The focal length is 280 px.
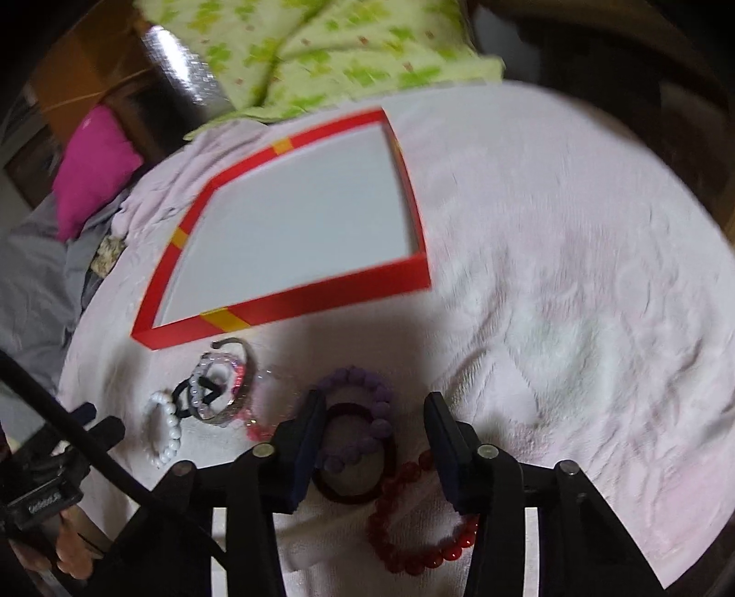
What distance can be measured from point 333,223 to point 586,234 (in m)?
0.197

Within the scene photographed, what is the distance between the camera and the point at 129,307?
286 mm

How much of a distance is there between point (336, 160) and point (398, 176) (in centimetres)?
8.9

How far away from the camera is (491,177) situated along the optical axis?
0.677ft

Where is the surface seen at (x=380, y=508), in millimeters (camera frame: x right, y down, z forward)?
(3, 82, 106)

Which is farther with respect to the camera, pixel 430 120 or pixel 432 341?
pixel 430 120

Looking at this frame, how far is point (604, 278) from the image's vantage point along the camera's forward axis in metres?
0.137

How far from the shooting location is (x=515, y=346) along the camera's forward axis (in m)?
0.132

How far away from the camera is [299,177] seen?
27.1cm

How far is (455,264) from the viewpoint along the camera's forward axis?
0.557 ft

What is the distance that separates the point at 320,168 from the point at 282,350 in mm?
206

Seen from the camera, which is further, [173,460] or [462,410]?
[173,460]

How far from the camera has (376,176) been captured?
23.1 centimetres

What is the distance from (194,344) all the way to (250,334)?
6.6cm

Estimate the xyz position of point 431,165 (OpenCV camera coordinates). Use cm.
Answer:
(5.5, -14.8, 23.0)

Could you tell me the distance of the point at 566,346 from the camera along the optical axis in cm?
12.5

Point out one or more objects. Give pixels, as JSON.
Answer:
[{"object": "purple bead bracelet", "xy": [367, 413]}]

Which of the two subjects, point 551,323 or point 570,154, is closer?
point 551,323
